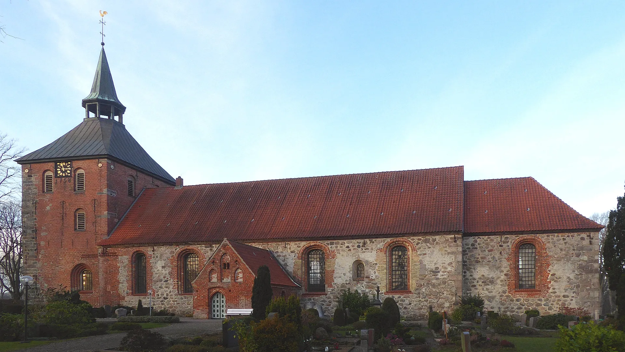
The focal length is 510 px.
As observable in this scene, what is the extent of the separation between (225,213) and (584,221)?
1669 centimetres

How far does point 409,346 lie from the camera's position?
49.0 ft

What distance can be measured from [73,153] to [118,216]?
13.5 ft

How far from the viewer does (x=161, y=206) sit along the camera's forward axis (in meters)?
28.2

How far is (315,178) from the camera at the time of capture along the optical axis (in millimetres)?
27828

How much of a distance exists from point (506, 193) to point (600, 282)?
8.60 m

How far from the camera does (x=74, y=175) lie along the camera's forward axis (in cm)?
2741

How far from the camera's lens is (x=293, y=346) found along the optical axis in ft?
39.2

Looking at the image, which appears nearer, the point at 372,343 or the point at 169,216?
the point at 372,343

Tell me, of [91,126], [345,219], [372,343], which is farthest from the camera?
[91,126]

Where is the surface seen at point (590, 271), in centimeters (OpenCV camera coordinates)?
(1135, 389, 2088)

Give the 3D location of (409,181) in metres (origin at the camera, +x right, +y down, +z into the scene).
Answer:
(4.86, 0.29, 25.64)

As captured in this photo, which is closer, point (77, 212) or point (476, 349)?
point (476, 349)

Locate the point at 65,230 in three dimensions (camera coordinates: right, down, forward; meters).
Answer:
(-13.08, 2.87, 27.06)

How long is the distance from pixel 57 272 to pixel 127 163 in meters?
6.72

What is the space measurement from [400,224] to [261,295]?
25.1 ft

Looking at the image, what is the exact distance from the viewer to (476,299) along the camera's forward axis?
70.9ft

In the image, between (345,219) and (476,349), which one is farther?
(345,219)

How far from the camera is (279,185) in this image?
27.8 metres

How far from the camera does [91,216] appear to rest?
26.9m

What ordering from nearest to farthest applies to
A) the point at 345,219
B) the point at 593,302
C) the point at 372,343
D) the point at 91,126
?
the point at 372,343 → the point at 593,302 → the point at 345,219 → the point at 91,126

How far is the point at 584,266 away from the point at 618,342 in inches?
532

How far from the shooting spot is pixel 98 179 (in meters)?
27.0
